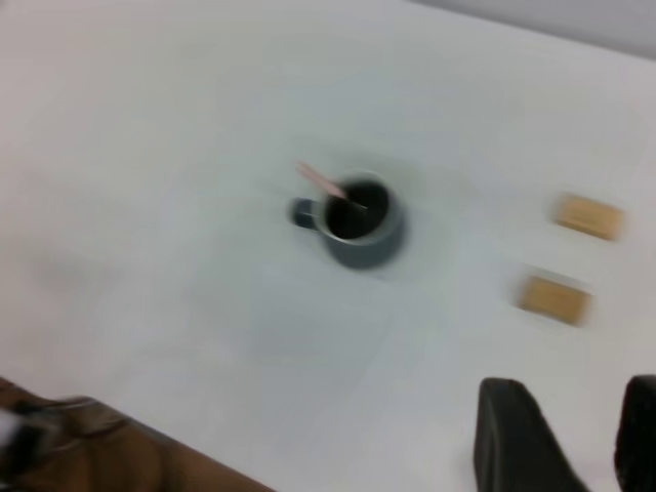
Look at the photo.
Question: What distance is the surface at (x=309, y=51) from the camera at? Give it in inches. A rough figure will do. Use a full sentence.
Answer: The z-distance from the camera to the surface at (x=309, y=51) is 31 inches.

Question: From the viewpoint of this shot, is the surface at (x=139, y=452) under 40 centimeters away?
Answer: No.

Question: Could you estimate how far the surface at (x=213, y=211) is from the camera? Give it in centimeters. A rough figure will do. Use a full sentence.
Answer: In this image, the depth of the surface at (x=213, y=211) is roughly 74 centimeters.

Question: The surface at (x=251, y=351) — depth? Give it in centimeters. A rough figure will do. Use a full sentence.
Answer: The distance from the camera to the surface at (x=251, y=351) is 68 centimeters.

